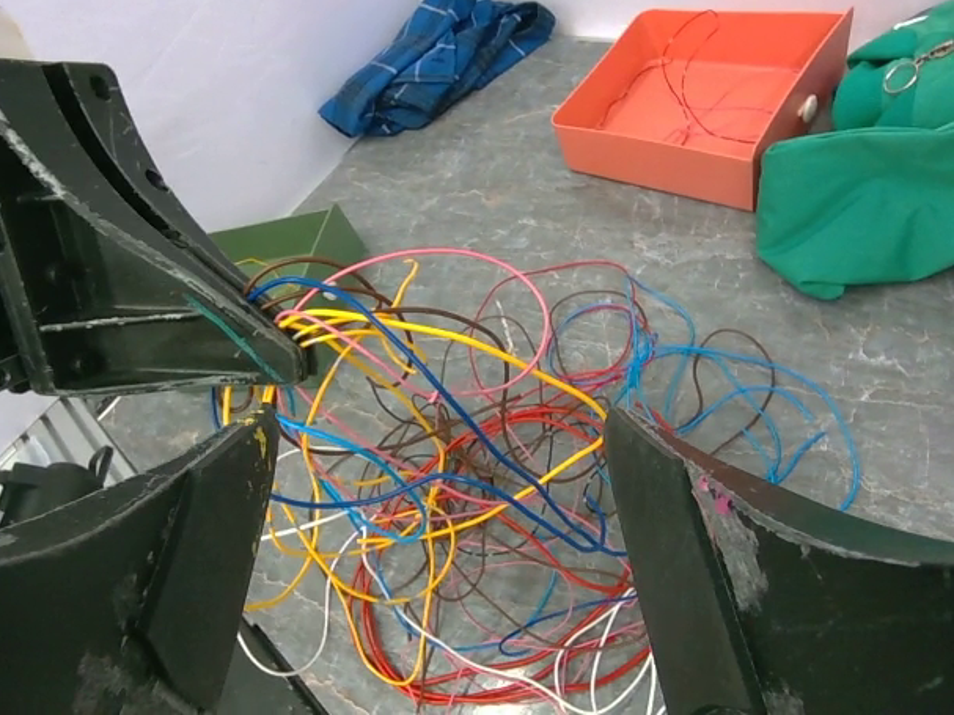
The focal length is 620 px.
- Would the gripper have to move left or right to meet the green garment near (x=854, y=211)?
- My answer: right.
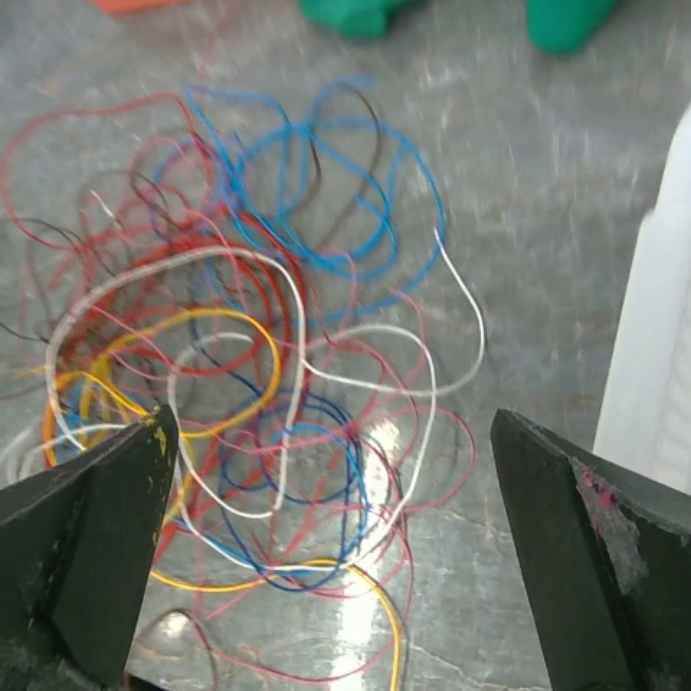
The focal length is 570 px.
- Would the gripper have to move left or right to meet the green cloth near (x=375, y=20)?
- My answer: right.
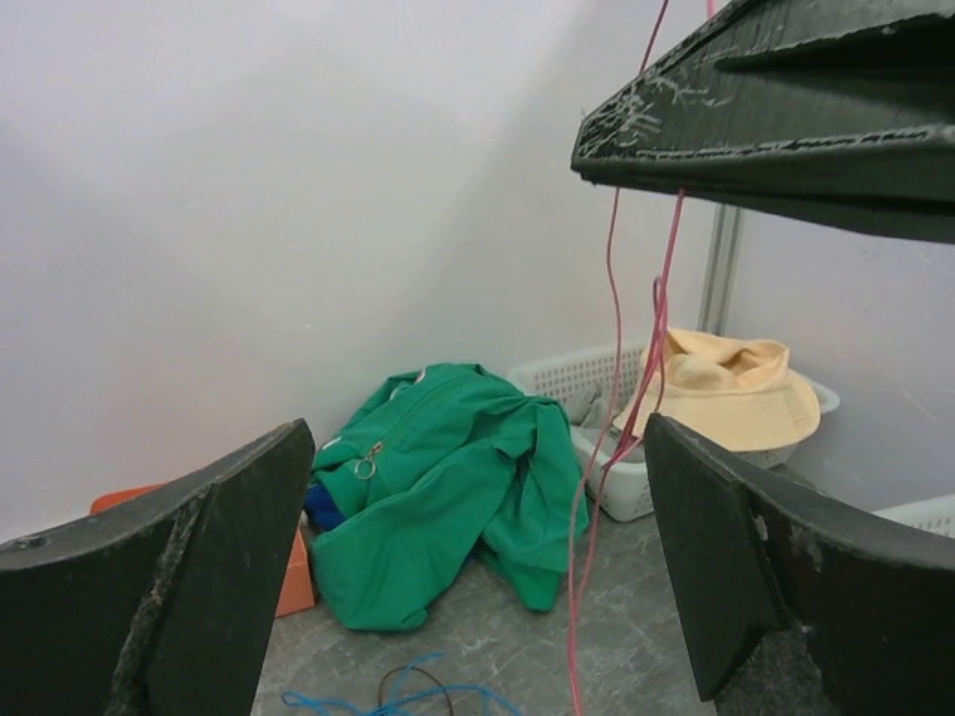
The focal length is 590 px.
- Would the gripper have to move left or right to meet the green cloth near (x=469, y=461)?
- My answer: left.
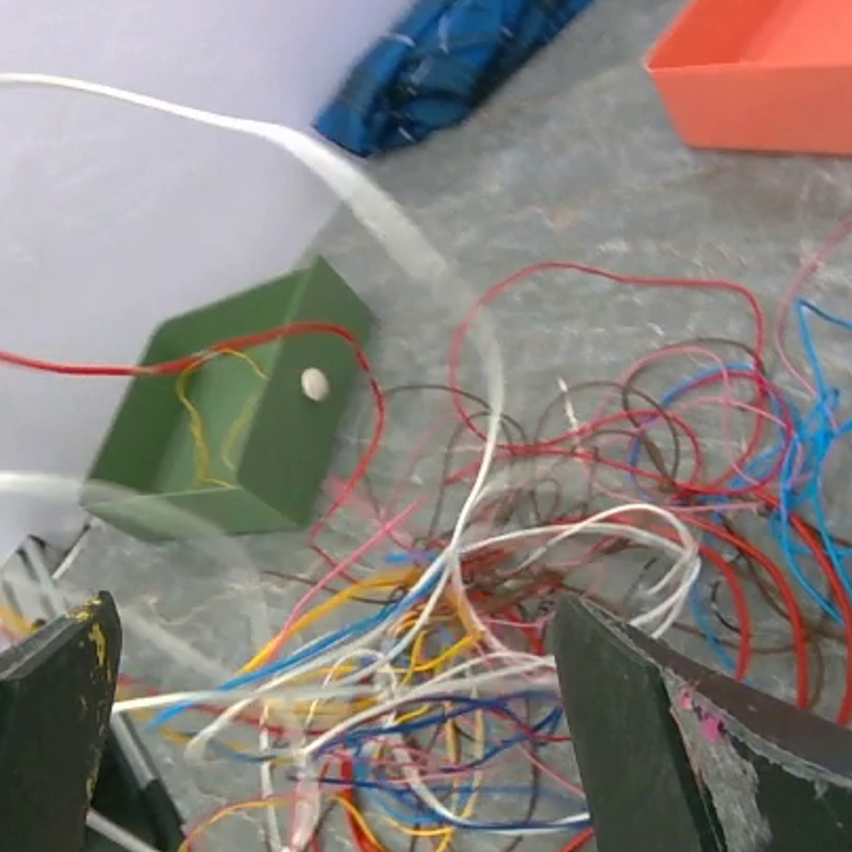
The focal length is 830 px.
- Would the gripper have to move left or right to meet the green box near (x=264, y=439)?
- My answer: left.
